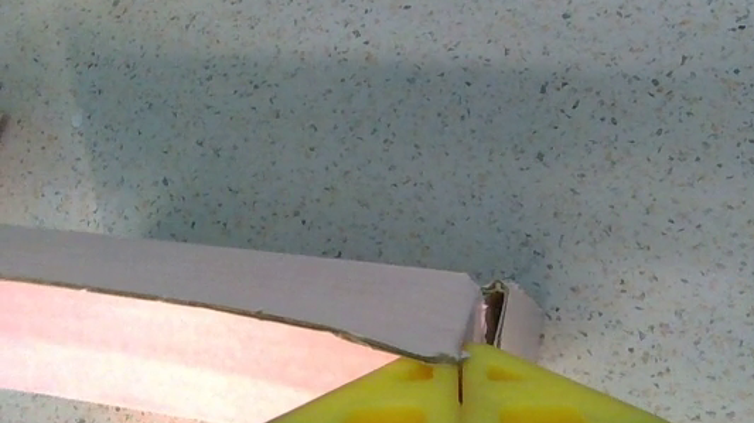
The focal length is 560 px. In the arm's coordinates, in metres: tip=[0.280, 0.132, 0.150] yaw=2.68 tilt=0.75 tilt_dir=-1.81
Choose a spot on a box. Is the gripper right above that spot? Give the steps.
Box: pixel (128, 299)
Going straight down, the gripper lands at: (530, 343)
Gap right in the picture: about -0.066 m
Gap up in the picture: about 0.013 m
Picture right, in the arm's axes = (cos(yaw), sin(yaw)) = (cos(2.68), sin(2.68)) = (-0.895, 0.445)
Picture up, in the arm's axes = (-sin(yaw), cos(yaw)) = (-0.445, -0.895)
Move = gap right * picture right + gap up * picture up = -0.066 * (-0.895, 0.445) + 0.013 * (-0.445, -0.895) = (0.053, -0.041) m
Goal = tip + move = (0.280, 0.132) + (0.053, -0.041) = (0.333, 0.091) m
Length of the move = sqrt(0.053^2 + (-0.041)^2) = 0.067 m
Lined up (within 0.02 m)? 0.067 >= 0.02, so no
